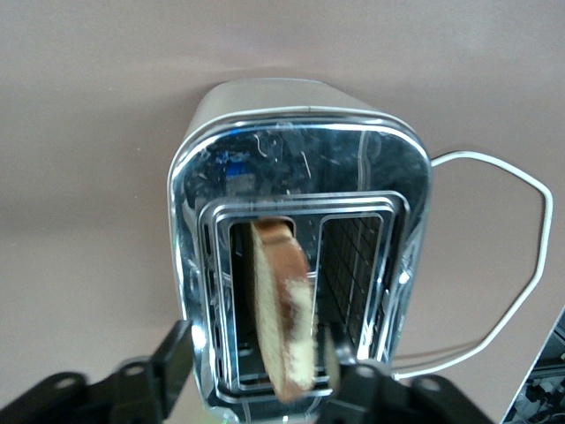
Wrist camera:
Along the viewing direction, how far away is the toaster located at x=301, y=177?
A) 83 millimeters B) 18 millimeters C) 38 millimeters D) 180 millimeters
=> D
What's the distance to point x=404, y=184 from the camera position?
A) 289 millimeters B) 192 millimeters C) 127 millimeters D) 435 millimeters
=> B
Is the bread located at x=282, y=310 in excess of 300 millimeters from the lens?
A) No B) Yes
=> A
Point x=146, y=343 and point x=198, y=370: which is further from the camera?
A) point x=198, y=370 B) point x=146, y=343
=> B
I'd like to know which is nearer the camera: point x=209, y=270 or point x=412, y=94.
A) point x=412, y=94 B) point x=209, y=270
=> B
Can you tell how far point x=114, y=70 is from the camera?
A) 301 millimeters B) 592 millimeters
=> A
What's the straight distance from the toaster located at x=301, y=177 over to point x=404, y=184?
A) 42 millimeters B) 60 millimeters C) 85 millimeters
=> B
What is the distance between the camera and point x=33, y=168?
A) 99 millimeters B) 180 millimeters C) 327 millimeters
=> C
